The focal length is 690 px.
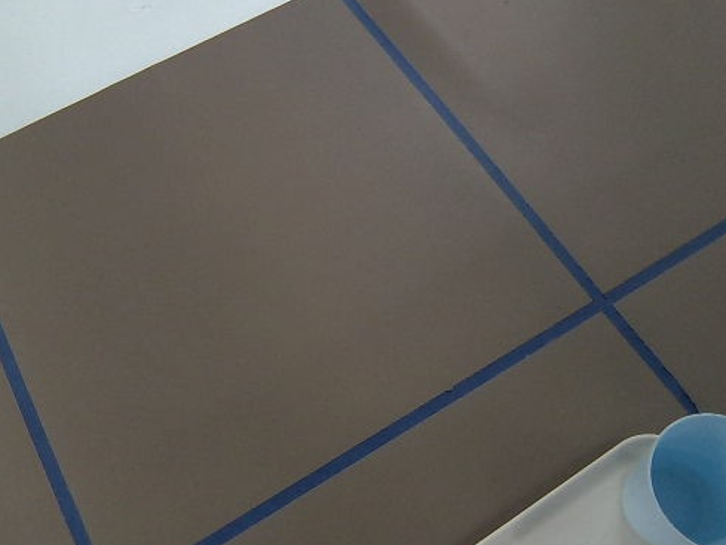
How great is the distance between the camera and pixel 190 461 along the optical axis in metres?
0.47

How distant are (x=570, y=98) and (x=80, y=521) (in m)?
0.51

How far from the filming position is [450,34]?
635mm

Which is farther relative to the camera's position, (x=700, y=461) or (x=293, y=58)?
(x=293, y=58)

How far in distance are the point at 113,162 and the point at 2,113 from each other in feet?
0.84

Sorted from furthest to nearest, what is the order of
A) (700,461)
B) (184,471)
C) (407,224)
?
(407,224) → (184,471) → (700,461)

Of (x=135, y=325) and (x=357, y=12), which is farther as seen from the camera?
(x=357, y=12)

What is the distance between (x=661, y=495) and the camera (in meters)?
0.45

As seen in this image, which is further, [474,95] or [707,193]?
[474,95]

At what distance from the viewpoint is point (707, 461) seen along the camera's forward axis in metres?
0.42

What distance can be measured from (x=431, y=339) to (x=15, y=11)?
0.66 m

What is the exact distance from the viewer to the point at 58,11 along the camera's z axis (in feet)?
2.69

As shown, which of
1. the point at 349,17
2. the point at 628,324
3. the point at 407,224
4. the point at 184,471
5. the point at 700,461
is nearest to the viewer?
the point at 700,461

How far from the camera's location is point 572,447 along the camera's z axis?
0.47 meters

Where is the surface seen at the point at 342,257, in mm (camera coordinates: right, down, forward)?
(-16, -11, 539)

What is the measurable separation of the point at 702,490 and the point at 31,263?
51.6cm

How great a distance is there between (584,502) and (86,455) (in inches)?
13.42

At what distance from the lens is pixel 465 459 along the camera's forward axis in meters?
0.47

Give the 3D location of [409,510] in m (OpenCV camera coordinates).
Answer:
(0.031, 0.158, 0.451)

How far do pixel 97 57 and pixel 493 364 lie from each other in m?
0.57

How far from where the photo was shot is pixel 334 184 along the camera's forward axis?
56.9 centimetres

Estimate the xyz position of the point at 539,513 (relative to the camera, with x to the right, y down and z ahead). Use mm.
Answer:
(115, 157, 444)

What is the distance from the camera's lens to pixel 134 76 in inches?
24.76
